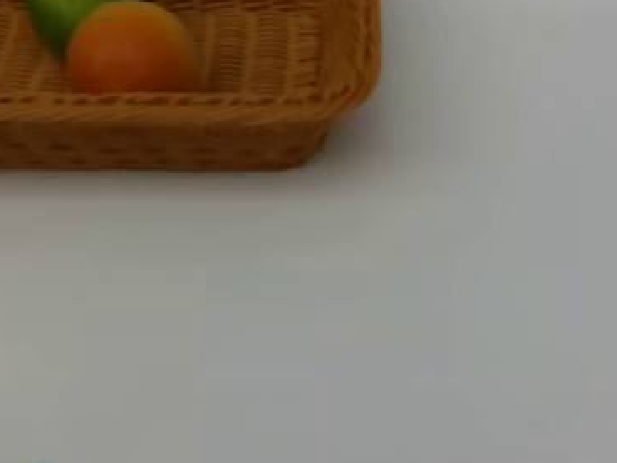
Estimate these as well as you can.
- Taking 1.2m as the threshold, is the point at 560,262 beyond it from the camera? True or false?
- False.
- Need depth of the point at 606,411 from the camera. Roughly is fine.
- 0.44m.
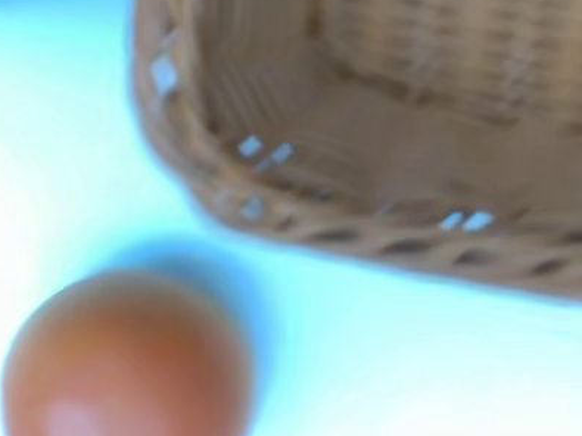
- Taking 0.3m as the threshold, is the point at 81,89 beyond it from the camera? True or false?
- False.
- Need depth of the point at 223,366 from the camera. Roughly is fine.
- 0.22m.
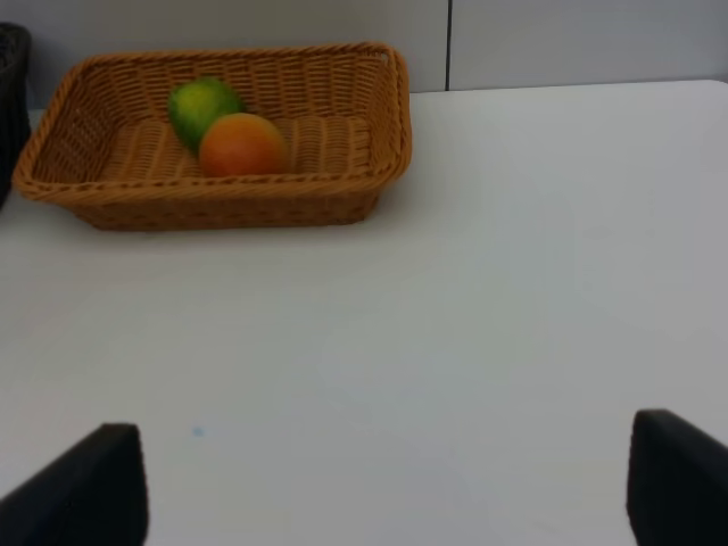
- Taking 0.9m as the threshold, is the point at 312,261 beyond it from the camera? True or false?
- False.
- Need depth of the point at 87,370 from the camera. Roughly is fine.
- 0.47m.
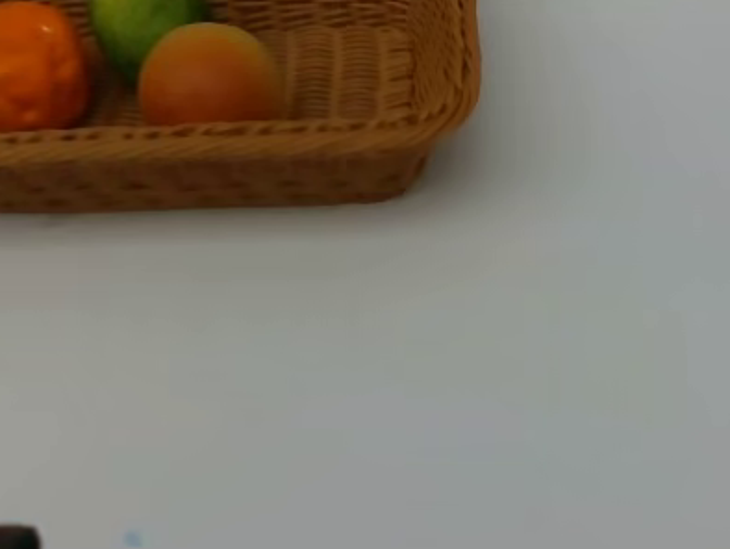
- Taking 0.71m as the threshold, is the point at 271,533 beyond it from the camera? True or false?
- False.
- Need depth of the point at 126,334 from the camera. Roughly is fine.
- 0.51m.
